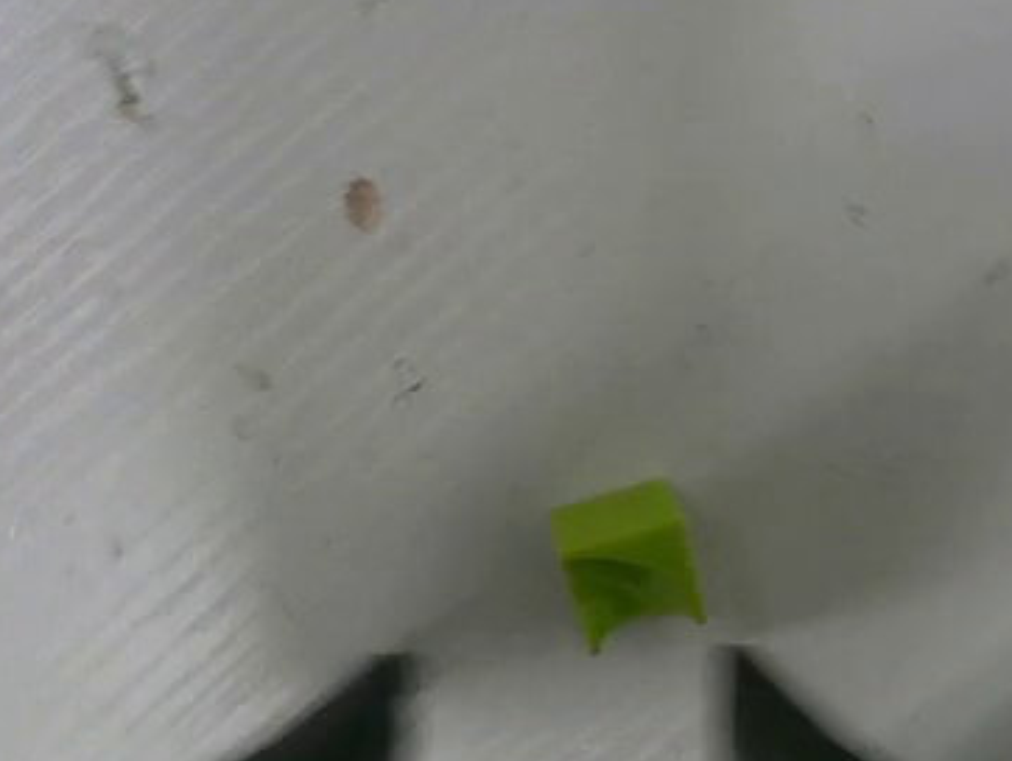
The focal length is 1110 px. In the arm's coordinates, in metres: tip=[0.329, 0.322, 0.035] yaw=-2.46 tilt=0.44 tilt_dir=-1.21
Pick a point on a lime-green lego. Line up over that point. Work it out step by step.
Lime-green lego: at (624, 541)
Spot straight below the gripper: (557, 652)
Gap right in the picture ~ 0.009 m
Gap up in the picture ~ 0.020 m
Picture right, in the arm's axes = (cos(yaw), sin(yaw)) = (cos(-2.46), sin(-2.46)) = (-0.777, -0.630)
Picture up, in the arm's axes = (-sin(yaw), cos(yaw)) = (0.630, -0.777)
Move = gap right * picture right + gap up * picture up = 0.009 * (-0.777, -0.630) + 0.020 * (0.630, -0.777) = (0.006, -0.021) m
Target = tip + move = (0.329, 0.322) + (0.006, -0.021) = (0.335, 0.301) m
Length of the move = sqrt(0.006**2 + (-0.021)**2) = 0.022 m
Already lined up (within 0.02 m)? 0.022 >= 0.02, so no
